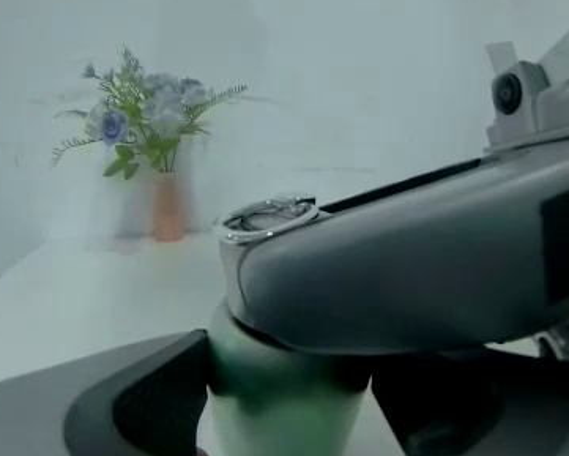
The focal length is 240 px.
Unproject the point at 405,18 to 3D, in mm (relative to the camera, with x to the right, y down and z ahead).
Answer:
(392, -665, 553)

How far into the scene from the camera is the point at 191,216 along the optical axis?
47.7cm

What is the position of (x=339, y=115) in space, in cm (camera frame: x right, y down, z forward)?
(13.9, -27.9, 55.1)

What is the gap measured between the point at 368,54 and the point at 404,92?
0.554ft

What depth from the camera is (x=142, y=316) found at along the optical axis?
22.6 cm

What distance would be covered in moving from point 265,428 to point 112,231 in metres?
0.470

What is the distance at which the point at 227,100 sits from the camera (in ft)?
1.451

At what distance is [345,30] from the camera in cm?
49.4

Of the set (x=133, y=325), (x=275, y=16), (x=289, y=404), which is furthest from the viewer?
(x=275, y=16)

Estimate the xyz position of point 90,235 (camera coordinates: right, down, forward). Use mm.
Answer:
(-385, 20, 397)

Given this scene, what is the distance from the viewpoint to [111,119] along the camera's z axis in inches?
8.76

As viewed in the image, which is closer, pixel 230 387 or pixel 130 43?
pixel 230 387

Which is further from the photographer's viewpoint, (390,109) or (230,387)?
(390,109)

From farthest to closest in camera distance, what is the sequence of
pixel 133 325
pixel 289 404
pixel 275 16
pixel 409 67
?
pixel 409 67 > pixel 275 16 > pixel 133 325 > pixel 289 404

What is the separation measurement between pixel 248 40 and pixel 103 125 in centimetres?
36.8

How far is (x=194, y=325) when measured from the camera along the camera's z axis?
0.744ft

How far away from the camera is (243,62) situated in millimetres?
430

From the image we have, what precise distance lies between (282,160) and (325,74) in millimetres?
240

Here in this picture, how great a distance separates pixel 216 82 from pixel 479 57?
3.927 feet

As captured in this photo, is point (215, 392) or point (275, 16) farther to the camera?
point (275, 16)

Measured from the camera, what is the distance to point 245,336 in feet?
0.292

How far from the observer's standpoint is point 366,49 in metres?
0.530

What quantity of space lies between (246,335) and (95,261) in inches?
14.41
